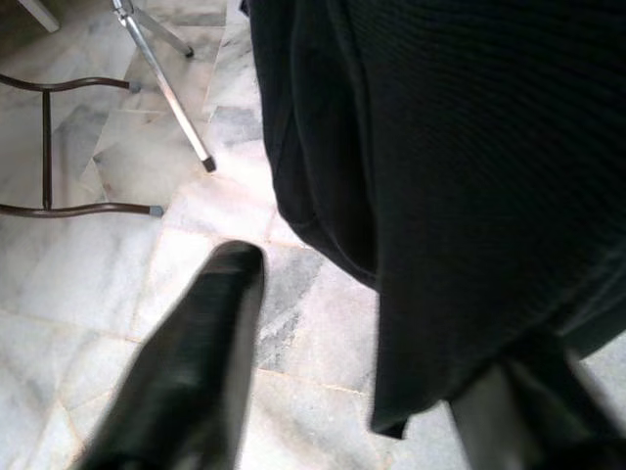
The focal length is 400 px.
Quick one: the surface at x=226, y=29 or the surface at x=115, y=401, which is farther out from the camera?

surface at x=226, y=29

What's the range from the camera to the surface at x=221, y=324? (Unit: cm) Leave out the unit.

6.7

What distance is the surface at x=188, y=232 from the camera at? (Unit: cm) Leave out the unit.

87.7

Depth-wise, the surface at x=294, y=354 or the surface at x=59, y=250: which comes first?

surface at x=294, y=354

